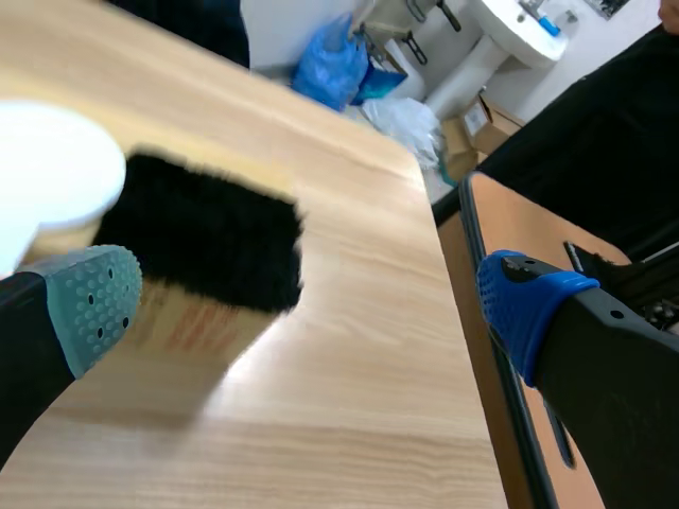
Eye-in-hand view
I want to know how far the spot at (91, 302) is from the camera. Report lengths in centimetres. Approximately 8.7 centimetres.
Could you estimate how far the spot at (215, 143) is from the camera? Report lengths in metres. Approximately 0.400 metres.
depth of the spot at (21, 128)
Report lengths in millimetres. Approximately 189 millimetres.
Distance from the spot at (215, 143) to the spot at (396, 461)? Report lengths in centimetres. Approximately 32.4 centimetres.
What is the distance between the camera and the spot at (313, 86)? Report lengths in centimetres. Approximately 182.1 centimetres.
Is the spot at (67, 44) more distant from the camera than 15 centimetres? Yes.
